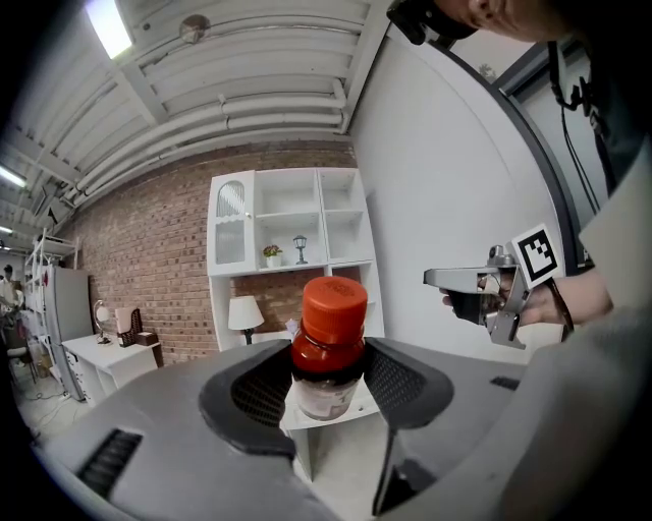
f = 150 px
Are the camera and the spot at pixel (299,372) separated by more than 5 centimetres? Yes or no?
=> yes
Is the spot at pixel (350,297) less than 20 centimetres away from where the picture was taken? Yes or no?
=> yes
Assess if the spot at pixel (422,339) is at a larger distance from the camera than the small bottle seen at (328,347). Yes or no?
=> yes
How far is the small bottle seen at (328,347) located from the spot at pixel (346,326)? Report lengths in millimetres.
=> 18 millimetres
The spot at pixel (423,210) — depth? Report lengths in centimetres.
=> 74.8 centimetres
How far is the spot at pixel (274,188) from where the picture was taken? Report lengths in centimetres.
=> 108.4 centimetres
